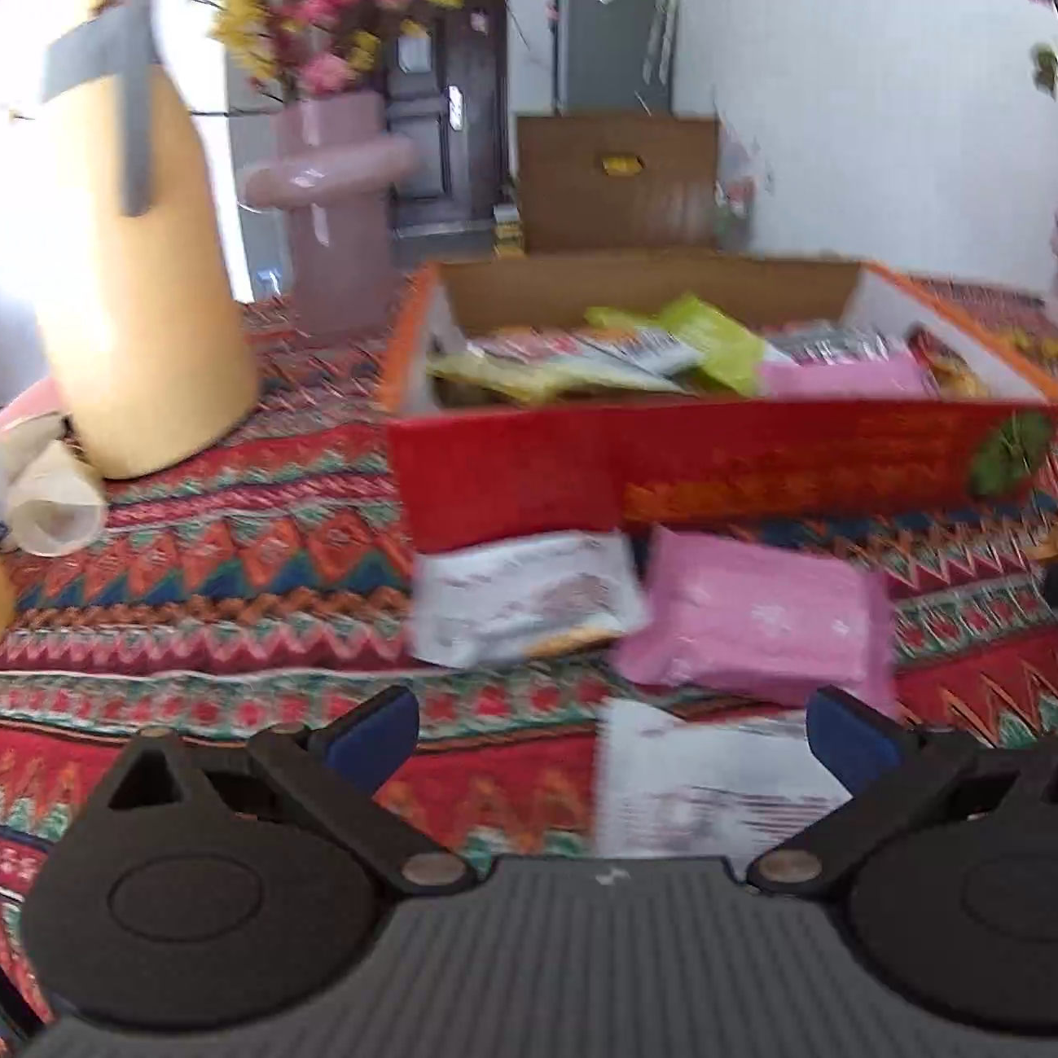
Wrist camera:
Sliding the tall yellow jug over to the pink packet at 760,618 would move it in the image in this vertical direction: down.
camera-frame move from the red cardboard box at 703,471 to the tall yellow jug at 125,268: 30.0 cm to the left, 12.1 cm up and 1.1 cm back
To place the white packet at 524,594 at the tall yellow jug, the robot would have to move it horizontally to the left in the image.
